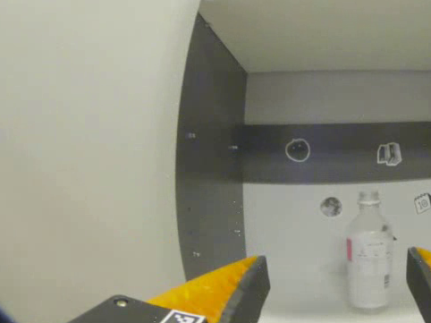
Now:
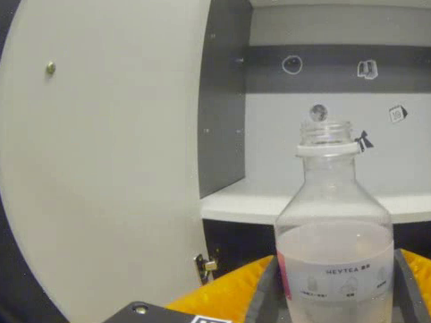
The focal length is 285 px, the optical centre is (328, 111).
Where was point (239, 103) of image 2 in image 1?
[234, 195]
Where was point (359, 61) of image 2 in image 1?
[379, 144]
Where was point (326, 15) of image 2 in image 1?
[337, 84]
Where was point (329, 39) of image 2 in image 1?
[342, 115]
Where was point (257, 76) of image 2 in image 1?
[256, 164]
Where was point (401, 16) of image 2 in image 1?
[426, 82]
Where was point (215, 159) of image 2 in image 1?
hidden
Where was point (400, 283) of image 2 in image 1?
on the gripper
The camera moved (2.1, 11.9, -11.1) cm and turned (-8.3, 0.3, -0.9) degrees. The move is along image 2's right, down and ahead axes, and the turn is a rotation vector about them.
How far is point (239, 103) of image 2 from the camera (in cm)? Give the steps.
In image 1: (234, 195)
Lens distortion: too large to triangulate
Depth ≈ 57.0 cm
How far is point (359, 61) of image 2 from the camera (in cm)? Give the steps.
In image 1: (379, 144)
Lens distortion: too large to triangulate
Depth ≈ 63.4 cm
